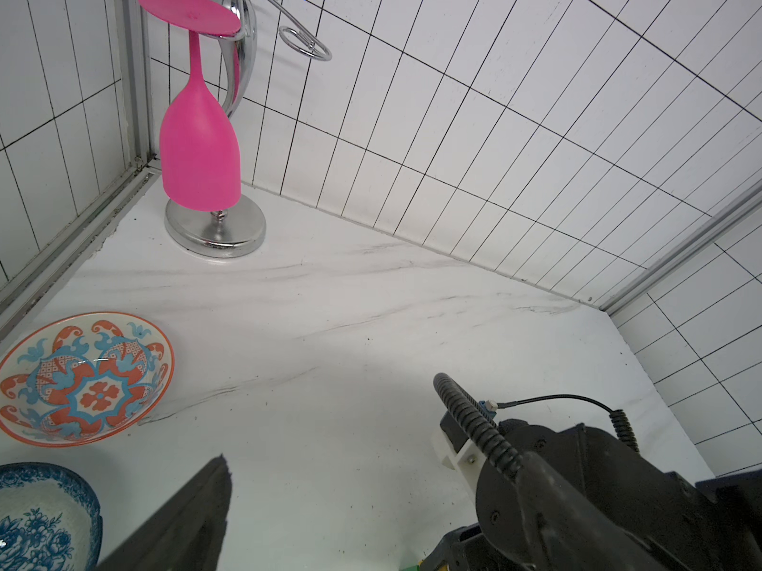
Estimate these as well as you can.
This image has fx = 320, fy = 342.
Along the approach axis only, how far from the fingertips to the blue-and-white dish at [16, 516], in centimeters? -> 7.7 cm
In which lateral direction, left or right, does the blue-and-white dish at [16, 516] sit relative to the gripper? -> left
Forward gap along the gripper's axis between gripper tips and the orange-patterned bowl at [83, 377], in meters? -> 0.177 m
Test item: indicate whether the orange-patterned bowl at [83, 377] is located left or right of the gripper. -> left
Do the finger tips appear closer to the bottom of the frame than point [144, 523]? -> no
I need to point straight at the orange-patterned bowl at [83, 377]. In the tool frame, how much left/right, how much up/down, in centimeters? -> 26.8 cm to the left; 12.4 cm down
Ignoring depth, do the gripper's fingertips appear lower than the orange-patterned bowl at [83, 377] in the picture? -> yes
